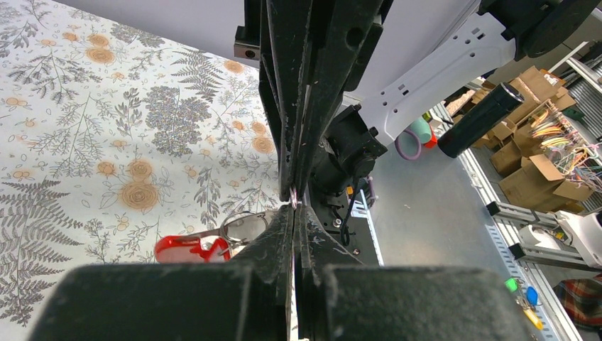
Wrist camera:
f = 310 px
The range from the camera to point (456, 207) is 27.1 inches.
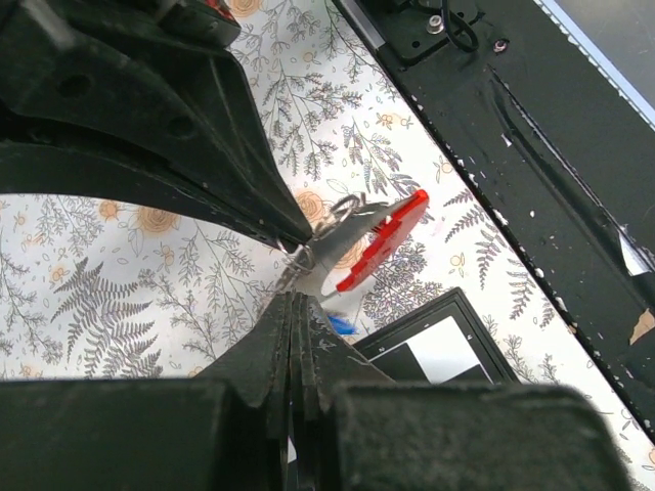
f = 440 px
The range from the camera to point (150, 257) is 15.5 inches.
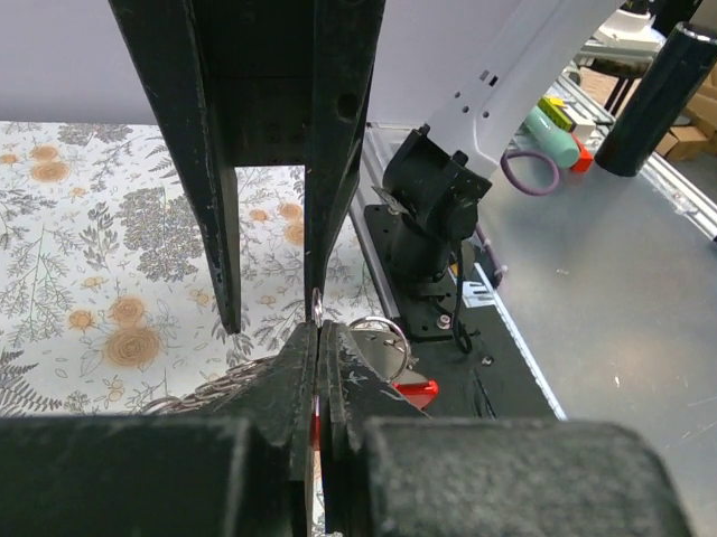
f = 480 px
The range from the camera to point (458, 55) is 28.3 inches.
